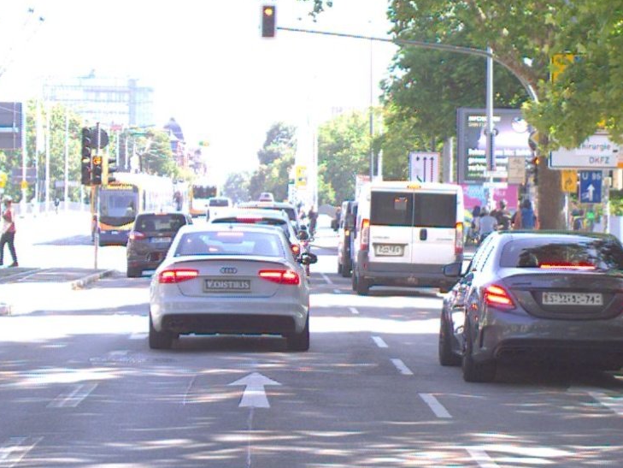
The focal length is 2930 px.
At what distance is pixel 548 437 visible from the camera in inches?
826

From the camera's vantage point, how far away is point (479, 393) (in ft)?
85.9

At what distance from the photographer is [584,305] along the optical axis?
26.4 m

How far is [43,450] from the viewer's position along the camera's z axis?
19228 millimetres

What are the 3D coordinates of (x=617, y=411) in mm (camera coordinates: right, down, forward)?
(2523, 1448, 24172)

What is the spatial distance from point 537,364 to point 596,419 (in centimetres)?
352

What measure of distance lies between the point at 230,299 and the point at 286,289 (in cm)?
62

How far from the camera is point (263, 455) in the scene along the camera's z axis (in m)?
18.6

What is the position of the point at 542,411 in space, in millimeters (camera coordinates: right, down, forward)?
(1892, 1441, 23989)

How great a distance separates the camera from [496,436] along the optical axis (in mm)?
20850

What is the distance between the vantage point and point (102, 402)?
24.2 meters

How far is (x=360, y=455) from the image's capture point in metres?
18.8

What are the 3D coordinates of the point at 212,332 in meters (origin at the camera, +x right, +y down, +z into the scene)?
(-1.08, 1.07, 31.98)

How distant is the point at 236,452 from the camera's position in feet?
62.4
